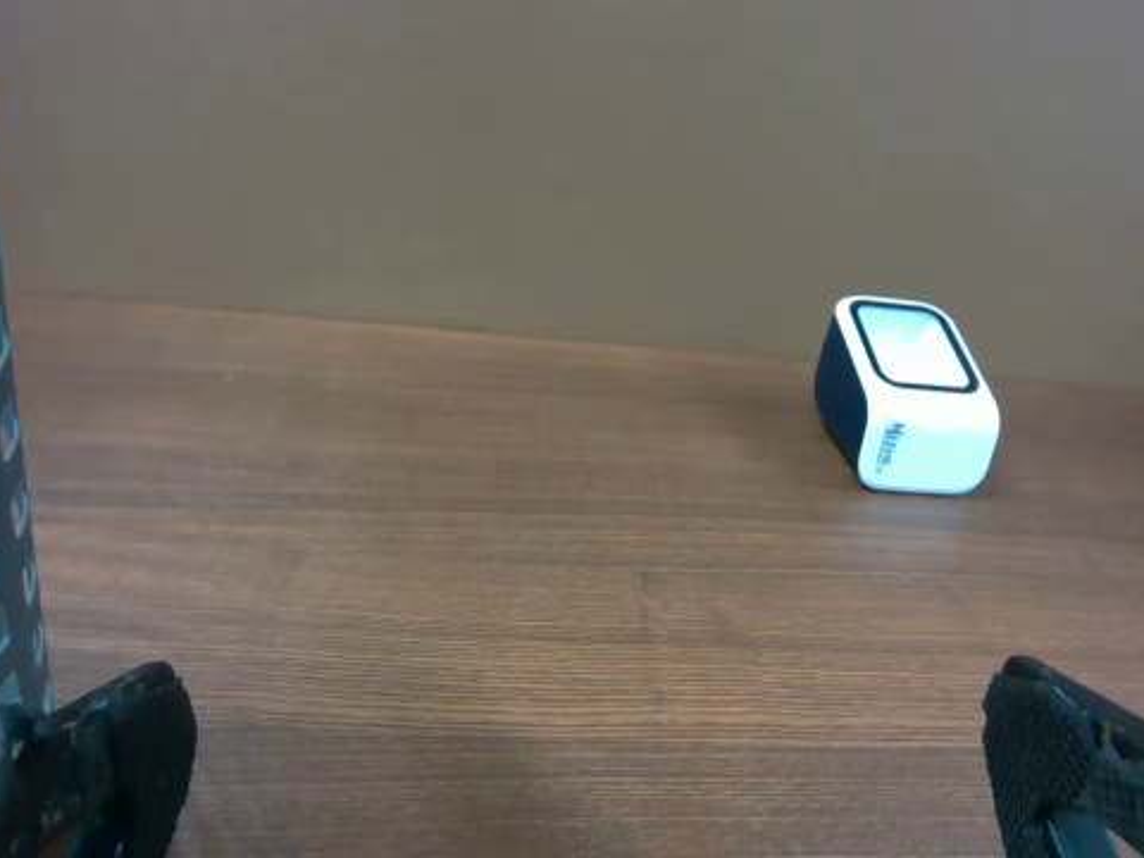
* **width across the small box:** 10.9 cm.
